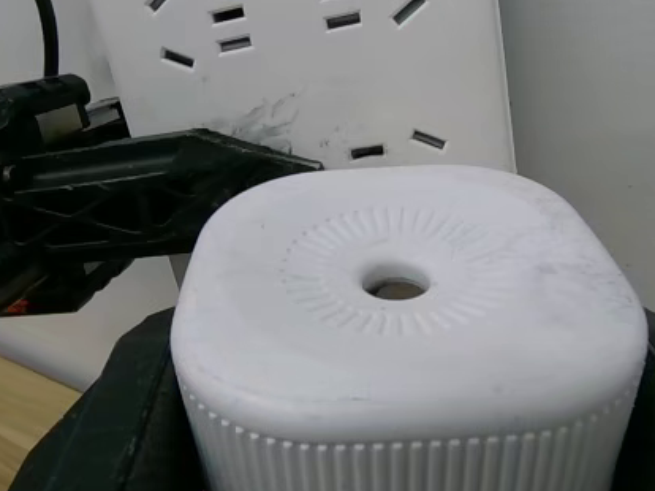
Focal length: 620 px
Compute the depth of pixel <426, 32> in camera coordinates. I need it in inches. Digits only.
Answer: 5
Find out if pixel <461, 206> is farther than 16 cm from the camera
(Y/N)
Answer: N
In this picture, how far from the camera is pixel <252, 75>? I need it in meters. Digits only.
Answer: 0.15
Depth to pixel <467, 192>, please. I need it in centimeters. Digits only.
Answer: 9
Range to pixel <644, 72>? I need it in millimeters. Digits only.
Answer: 165
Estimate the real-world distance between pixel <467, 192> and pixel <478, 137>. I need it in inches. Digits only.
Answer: 2
